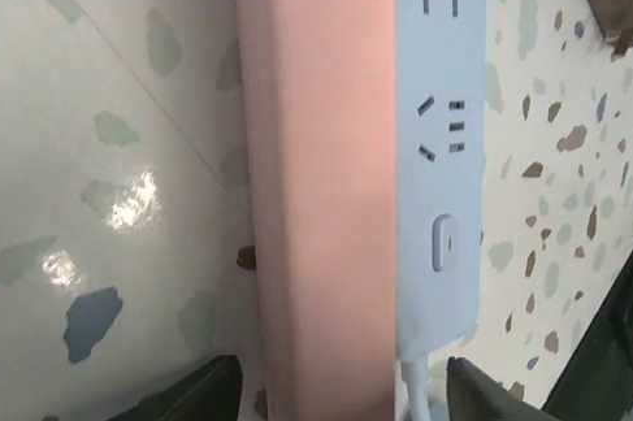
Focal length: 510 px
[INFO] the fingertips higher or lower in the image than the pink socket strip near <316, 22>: lower
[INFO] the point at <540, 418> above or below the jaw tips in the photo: below
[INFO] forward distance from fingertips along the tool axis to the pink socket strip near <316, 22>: 32 mm
